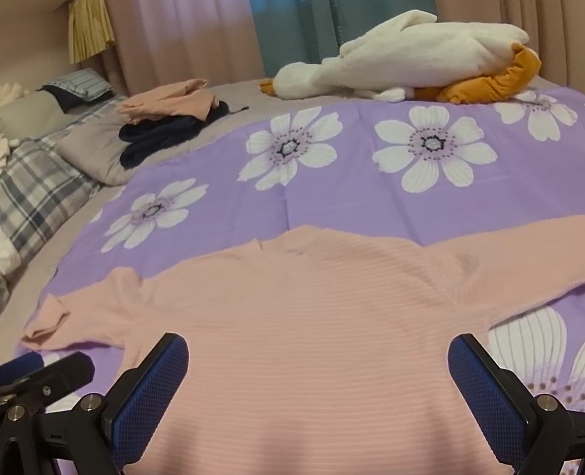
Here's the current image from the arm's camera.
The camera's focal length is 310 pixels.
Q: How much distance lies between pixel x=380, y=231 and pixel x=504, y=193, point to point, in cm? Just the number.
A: 20.6
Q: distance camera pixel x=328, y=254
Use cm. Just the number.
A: 36.2
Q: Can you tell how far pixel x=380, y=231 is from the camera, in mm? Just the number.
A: 395
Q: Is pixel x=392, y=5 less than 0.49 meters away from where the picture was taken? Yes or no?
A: No
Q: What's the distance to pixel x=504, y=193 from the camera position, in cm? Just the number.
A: 38.4
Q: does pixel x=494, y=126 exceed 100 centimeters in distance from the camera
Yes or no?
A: No
